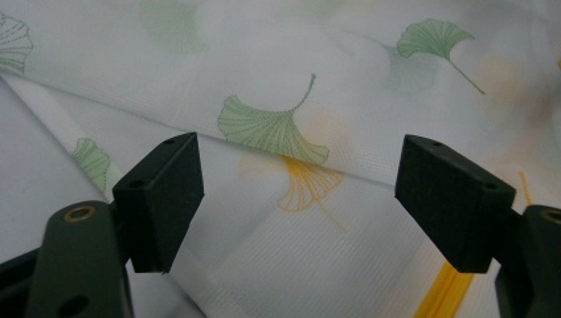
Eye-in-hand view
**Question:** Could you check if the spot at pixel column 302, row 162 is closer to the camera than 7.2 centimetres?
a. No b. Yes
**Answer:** a. No

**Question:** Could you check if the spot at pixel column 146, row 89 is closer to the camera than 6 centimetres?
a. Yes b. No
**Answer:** b. No

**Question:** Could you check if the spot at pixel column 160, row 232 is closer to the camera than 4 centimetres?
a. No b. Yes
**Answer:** a. No

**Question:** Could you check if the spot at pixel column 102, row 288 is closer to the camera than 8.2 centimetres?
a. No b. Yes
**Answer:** b. Yes

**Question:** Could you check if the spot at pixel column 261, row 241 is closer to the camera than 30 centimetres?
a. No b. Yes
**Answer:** b. Yes

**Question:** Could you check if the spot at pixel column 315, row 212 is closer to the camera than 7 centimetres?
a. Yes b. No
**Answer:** b. No

